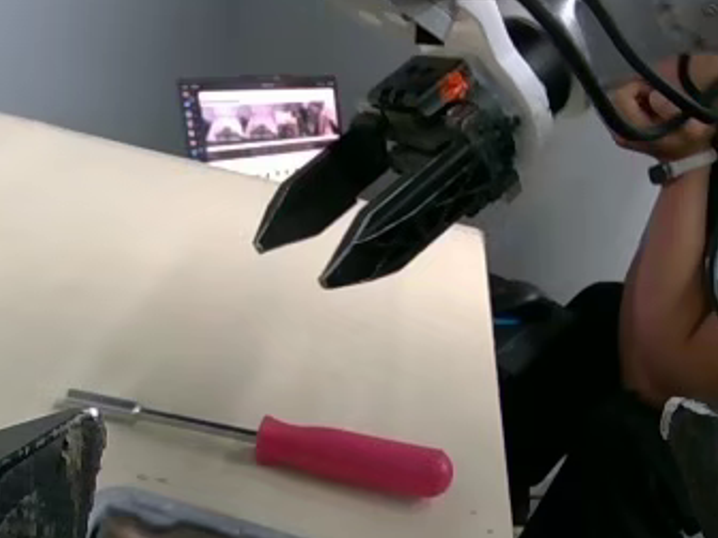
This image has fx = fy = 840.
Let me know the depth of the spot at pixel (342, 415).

The spot at pixel (342, 415) sits about 40.7 centimeters away.

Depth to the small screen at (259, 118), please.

105.8 centimeters, roughly.

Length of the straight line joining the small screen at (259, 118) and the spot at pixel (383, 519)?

About 78.4 centimeters, straight-line.

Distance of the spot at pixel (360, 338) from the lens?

Around 49.1 centimeters.

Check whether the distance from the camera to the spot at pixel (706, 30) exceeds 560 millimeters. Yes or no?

no

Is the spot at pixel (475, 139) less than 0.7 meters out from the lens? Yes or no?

yes

